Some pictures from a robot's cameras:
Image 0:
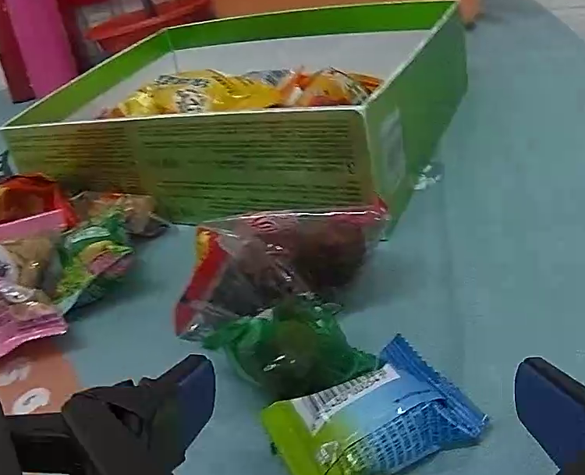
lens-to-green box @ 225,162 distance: 28.8 centimeters
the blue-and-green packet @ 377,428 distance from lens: 15.9 centimeters
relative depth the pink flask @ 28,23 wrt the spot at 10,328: 36.7 centimeters
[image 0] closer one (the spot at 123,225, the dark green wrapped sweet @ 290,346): the dark green wrapped sweet @ 290,346
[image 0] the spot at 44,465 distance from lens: 8.6 centimeters
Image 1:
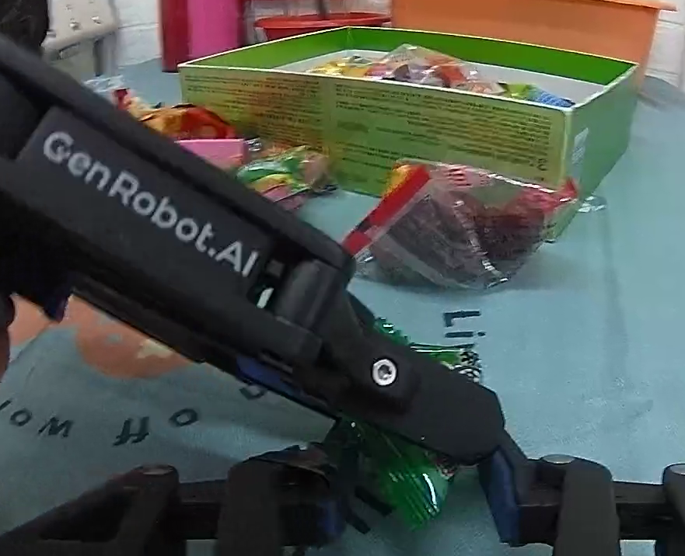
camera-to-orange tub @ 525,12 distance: 49.4 centimeters
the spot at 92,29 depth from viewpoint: 85.8 centimeters
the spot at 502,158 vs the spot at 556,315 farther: the spot at 502,158
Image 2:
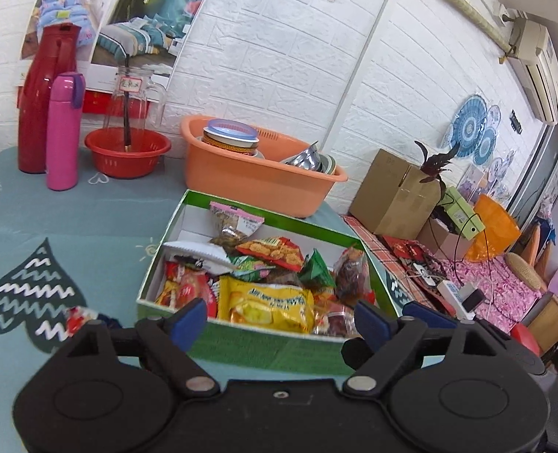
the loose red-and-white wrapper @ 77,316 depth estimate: 17.2 centimeters
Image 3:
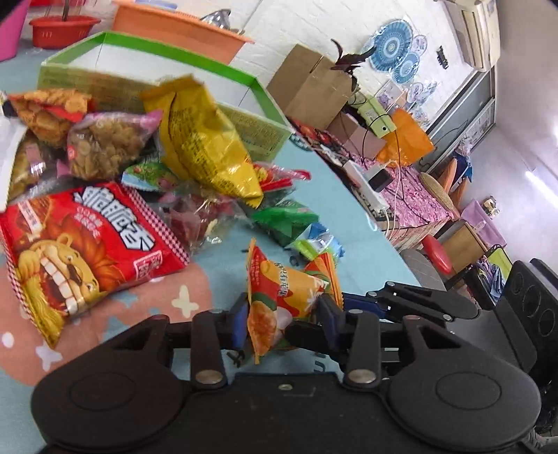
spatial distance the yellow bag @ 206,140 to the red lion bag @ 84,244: 9.6 centimeters
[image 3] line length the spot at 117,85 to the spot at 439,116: 222.1 centimeters
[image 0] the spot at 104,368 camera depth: 24.3 centimeters
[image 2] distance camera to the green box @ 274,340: 21.6 centimeters
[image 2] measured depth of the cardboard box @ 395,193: 76.0 centimeters
